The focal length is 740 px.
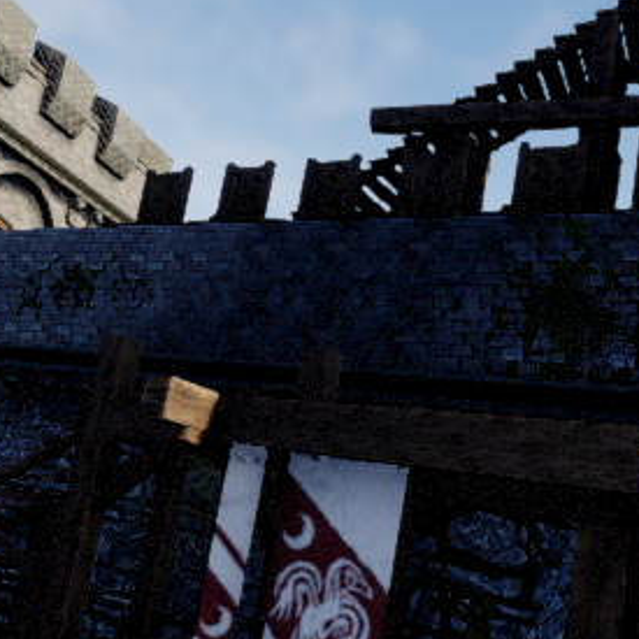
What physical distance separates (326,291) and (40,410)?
6.72 meters

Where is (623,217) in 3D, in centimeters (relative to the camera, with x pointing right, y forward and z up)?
(426, 1030, 138)

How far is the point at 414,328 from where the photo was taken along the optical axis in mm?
11334

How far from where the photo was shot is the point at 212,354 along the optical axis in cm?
1308

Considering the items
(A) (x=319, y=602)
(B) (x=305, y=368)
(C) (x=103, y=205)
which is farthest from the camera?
(C) (x=103, y=205)

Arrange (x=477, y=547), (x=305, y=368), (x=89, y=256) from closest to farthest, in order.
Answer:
(x=305, y=368) → (x=477, y=547) → (x=89, y=256)

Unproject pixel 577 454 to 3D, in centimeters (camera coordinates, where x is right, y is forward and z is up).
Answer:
(170, 468, -89)

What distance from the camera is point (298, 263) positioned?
12785 mm

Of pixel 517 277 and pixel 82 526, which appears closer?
pixel 82 526

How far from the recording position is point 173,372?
13.6 metres

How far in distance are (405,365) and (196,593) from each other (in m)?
5.32

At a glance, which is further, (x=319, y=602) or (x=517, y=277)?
(x=517, y=277)

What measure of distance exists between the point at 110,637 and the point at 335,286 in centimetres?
736

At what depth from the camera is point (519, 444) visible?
4.92 m

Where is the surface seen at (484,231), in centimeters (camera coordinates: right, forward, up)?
(252, 1129, 127)

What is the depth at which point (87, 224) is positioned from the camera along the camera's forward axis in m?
25.1

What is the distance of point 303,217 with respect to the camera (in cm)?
1426

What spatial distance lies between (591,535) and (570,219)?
22.9 ft

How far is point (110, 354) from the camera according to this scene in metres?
9.87

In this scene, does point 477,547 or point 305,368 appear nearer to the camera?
point 305,368

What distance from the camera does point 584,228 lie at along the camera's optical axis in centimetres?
1053

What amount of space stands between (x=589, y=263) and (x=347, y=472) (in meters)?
5.89

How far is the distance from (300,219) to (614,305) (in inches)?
248
